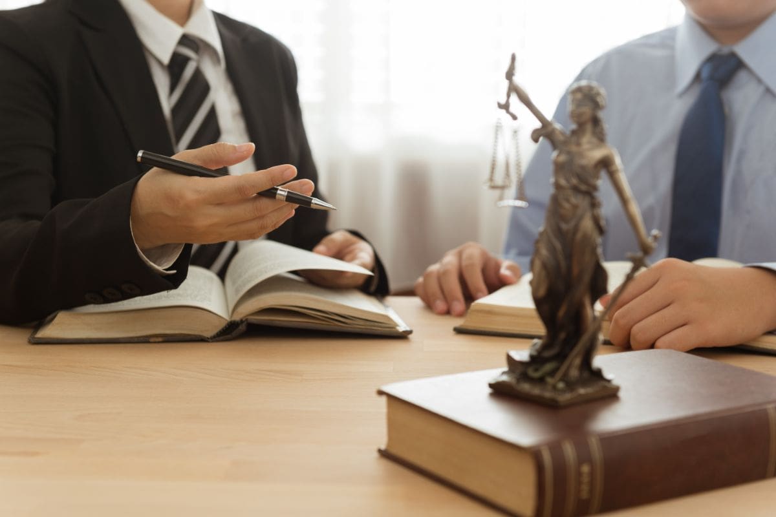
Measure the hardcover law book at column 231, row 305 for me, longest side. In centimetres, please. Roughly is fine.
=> 26 centimeters
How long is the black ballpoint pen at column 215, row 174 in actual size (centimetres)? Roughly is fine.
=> 14 centimeters
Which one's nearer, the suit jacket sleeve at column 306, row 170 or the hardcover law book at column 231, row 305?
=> the hardcover law book
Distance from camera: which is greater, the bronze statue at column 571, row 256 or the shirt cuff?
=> the shirt cuff
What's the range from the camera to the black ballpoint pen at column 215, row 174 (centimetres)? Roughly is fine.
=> 86 centimeters
